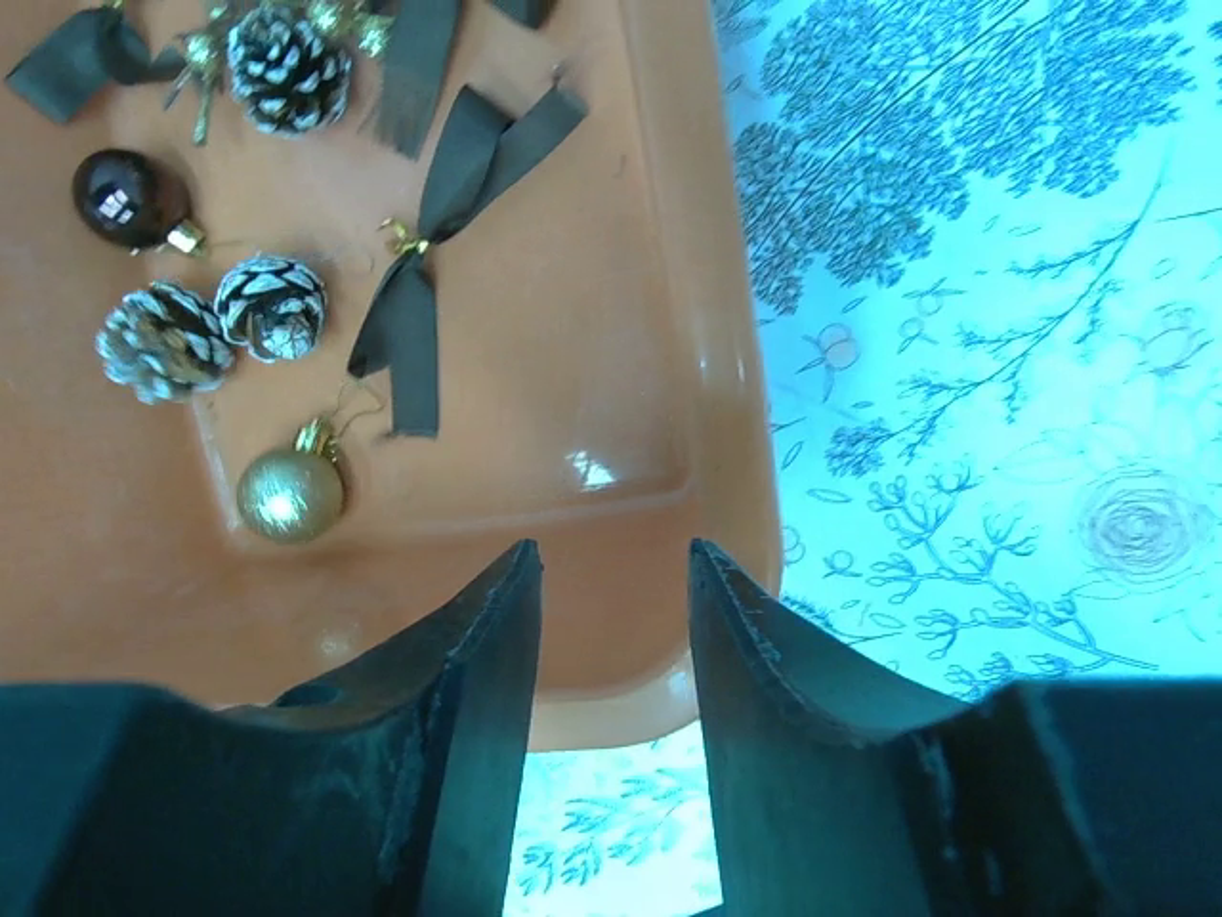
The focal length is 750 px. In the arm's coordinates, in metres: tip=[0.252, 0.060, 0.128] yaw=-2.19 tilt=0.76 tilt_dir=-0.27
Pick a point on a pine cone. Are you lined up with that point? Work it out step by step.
Pine cone: at (163, 348)
Where the gripper would land if lowered straight down: (722, 468)
Offset right in the picture ~ -0.209 m
Offset up in the picture ~ 0.043 m
Picture right, in the arm's axes = (cos(yaw), sin(yaw)) = (cos(-2.19), sin(-2.19)) = (-0.580, -0.814)
Picture up, in the arm's axes = (-sin(yaw), cos(yaw)) = (0.814, -0.580)
Move = offset right * picture right + offset up * picture up = -0.209 * (-0.580, -0.814) + 0.043 * (0.814, -0.580) = (0.156, 0.145) m
Target = tip + move = (0.252, 0.060) + (0.156, 0.145) = (0.408, 0.205) m
Distance to move = sqrt(0.156**2 + 0.145**2) = 0.213 m
Lined up (within 0.02 m)? 0.213 >= 0.02, so no
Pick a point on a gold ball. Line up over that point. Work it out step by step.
Gold ball: at (291, 495)
Where the gripper would land if lowered straight down: (722, 468)
Offset right in the picture ~ -0.167 m
Offset up in the picture ~ -0.015 m
Picture right, in the arm's axes = (cos(yaw), sin(yaw)) = (cos(-2.19), sin(-2.19)) = (-0.580, -0.814)
Picture up, in the arm's axes = (-sin(yaw), cos(yaw)) = (0.814, -0.580)
Move = offset right * picture right + offset up * picture up = -0.167 * (-0.580, -0.814) + (-0.015) * (0.814, -0.580) = (0.085, 0.145) m
Target = tip + move = (0.252, 0.060) + (0.085, 0.145) = (0.337, 0.205) m
Distance to move = sqrt(0.085**2 + 0.145**2) = 0.168 m
Already lined up (within 0.02 m)? 0.168 >= 0.02, so no
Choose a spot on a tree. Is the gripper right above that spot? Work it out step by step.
Tree: at (913, 96)
Where the gripper would land if lowered straight down: (722, 468)
Offset right in the picture ~ 0.057 m
Offset up in the picture ~ 0.117 m
Picture right, in the arm's axes = (cos(yaw), sin(yaw)) = (cos(-2.19), sin(-2.19)) = (-0.580, -0.814)
Picture up, in the arm's axes = (-sin(yaw), cos(yaw)) = (0.814, -0.580)
Move = offset right * picture right + offset up * picture up = 0.057 * (-0.580, -0.814) + 0.117 * (0.814, -0.580) = (0.062, -0.114) m
Target = tip + move = (0.252, 0.060) + (0.062, -0.114) = (0.314, -0.054) m
Distance to move = sqrt(0.062**2 + (-0.114)**2) = 0.130 m
Lined up (within 0.02 m)? 0.130 >= 0.02, so no
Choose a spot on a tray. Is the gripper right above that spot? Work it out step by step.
Tray: at (604, 425)
Where the gripper would land if lowered straight down: (722, 468)
Offset right in the picture ~ -0.043 m
Offset up in the picture ~ 0.014 m
Picture right, in the arm's axes = (cos(yaw), sin(yaw)) = (cos(-2.19), sin(-2.19)) = (-0.580, -0.814)
Picture up, in the arm's axes = (-sin(yaw), cos(yaw)) = (0.814, -0.580)
Move = offset right * picture right + offset up * picture up = -0.043 * (-0.580, -0.814) + 0.014 * (0.814, -0.580) = (0.036, 0.027) m
Target = tip + move = (0.252, 0.060) + (0.036, 0.027) = (0.288, 0.087) m
Distance to move = sqrt(0.036**2 + 0.027**2) = 0.045 m
Lined up (within 0.02 m)? 0.045 >= 0.02, so no
